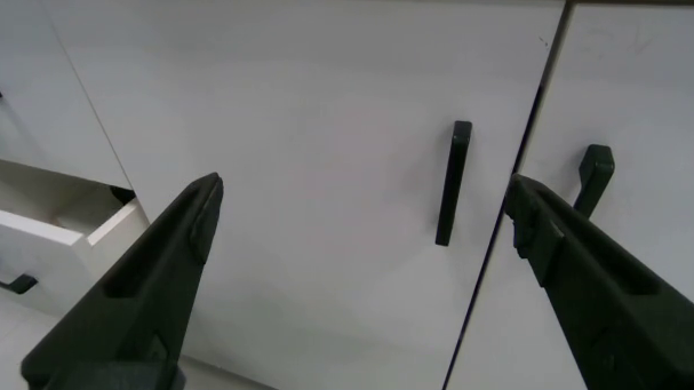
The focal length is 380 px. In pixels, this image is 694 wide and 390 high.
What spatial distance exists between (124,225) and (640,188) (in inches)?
20.02

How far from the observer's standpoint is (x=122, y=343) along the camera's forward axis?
0.211 ft

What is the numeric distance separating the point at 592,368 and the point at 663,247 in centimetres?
23.7

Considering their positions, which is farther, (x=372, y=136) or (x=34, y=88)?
(x=34, y=88)

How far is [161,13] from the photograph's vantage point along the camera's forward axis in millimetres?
274

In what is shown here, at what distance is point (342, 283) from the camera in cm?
40.1

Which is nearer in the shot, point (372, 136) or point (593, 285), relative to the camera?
point (593, 285)

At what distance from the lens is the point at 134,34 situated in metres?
0.295

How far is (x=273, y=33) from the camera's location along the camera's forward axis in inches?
10.10

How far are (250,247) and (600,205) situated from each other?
1.092 feet

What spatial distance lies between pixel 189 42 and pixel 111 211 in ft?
1.465

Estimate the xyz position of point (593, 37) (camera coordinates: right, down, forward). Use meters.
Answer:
(0.130, -0.083, 0.198)

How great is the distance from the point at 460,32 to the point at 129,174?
1.236ft

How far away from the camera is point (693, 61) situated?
0.192 m

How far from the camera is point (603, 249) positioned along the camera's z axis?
0.291 feet

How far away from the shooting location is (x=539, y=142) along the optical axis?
242mm

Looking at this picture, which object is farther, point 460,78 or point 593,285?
point 460,78

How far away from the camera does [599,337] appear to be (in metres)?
0.080

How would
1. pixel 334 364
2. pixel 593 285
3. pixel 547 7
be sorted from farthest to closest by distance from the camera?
1. pixel 334 364
2. pixel 547 7
3. pixel 593 285

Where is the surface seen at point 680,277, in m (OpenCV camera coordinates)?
(0.233, 0.057, 0.264)

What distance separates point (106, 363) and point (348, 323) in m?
0.400

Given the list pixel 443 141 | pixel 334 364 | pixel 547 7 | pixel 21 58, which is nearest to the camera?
pixel 547 7

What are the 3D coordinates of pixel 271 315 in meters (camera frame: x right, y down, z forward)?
(-0.101, 0.160, 0.496)
